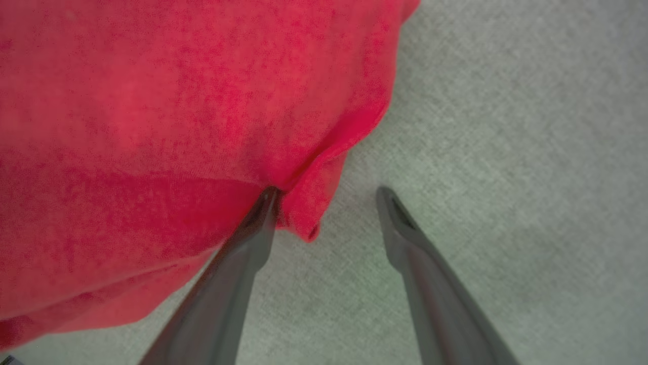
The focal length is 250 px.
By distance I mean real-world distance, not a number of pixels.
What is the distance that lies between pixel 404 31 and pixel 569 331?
0.552 ft

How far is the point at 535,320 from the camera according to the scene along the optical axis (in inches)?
4.58

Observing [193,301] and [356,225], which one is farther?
[356,225]

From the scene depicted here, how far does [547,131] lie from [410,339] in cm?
10.8

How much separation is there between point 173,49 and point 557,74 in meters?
0.139

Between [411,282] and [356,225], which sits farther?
[356,225]

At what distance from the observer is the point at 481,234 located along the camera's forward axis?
10.2 cm

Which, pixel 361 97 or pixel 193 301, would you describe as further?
pixel 361 97

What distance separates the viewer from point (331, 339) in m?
0.115

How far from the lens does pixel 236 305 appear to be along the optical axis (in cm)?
6.7

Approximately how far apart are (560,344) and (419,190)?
4.87 inches

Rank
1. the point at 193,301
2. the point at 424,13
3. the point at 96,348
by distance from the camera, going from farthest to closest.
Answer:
1. the point at 96,348
2. the point at 424,13
3. the point at 193,301

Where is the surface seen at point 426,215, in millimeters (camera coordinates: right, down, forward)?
(41, 14, 99)

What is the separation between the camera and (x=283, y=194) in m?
0.098

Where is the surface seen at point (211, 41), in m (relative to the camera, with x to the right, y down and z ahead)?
(-0.038, -0.046, 0.081)

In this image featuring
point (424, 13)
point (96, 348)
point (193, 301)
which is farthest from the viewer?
point (96, 348)

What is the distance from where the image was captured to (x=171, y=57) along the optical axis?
3.25 inches

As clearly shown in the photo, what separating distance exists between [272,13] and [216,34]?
0.064 ft

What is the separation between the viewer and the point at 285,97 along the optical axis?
8.5 centimetres

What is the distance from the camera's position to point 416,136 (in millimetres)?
91

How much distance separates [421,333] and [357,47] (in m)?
0.088

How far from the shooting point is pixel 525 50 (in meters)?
0.086

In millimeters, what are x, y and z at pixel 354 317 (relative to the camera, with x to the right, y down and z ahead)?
(14, 62, 111)
